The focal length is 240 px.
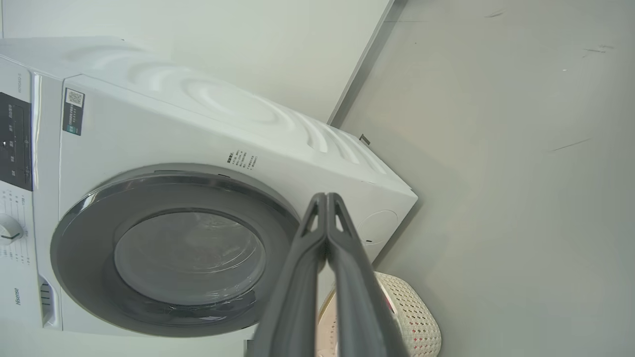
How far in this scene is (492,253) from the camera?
42.9 cm

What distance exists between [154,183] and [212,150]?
0.097m

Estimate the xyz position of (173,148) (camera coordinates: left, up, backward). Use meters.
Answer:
(0.221, 0.079, -0.370)

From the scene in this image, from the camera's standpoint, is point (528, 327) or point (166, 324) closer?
point (528, 327)

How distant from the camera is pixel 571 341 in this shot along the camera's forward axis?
0.977 ft

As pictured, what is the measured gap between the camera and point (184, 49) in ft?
2.582

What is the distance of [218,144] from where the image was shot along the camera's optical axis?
377 mm

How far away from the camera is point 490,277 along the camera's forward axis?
0.418 metres

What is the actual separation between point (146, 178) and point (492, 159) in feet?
2.038

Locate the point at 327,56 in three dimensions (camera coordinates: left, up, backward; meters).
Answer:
(-0.038, 0.533, -0.897)

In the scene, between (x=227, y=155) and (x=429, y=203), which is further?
(x=429, y=203)

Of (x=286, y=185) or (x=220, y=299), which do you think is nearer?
(x=286, y=185)

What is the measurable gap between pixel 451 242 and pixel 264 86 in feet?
2.697

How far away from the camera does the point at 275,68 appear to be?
0.894 m

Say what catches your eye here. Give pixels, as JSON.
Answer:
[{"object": "dial", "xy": [9, 230]}, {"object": "dark control panel", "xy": [15, 143]}, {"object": "grey brand word", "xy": [17, 296]}, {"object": "QR sticker", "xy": [75, 111]}]

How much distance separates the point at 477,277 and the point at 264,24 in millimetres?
963

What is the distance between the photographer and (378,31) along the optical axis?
885 mm

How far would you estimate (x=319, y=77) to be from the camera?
0.929 meters
